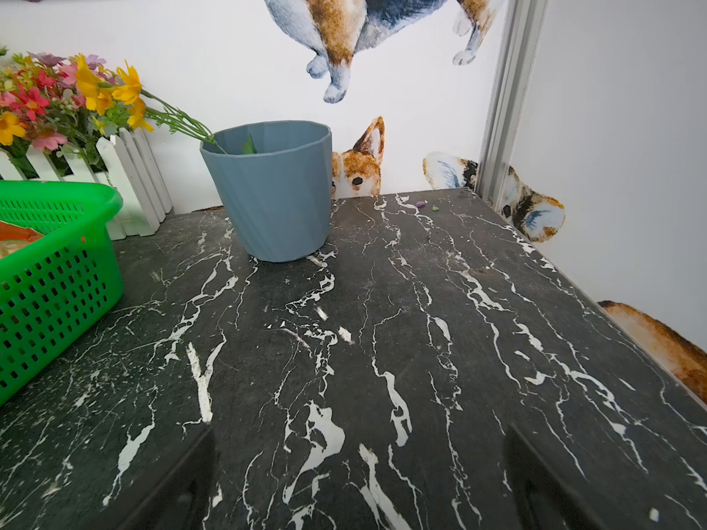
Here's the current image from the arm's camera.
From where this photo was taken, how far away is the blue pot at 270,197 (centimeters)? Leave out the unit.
29.1
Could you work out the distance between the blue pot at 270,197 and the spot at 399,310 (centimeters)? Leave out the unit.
16.0
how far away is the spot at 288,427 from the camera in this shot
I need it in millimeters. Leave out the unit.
199
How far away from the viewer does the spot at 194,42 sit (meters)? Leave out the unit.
0.404
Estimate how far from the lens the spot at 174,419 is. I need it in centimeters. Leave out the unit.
20.9
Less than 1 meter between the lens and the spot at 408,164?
yes
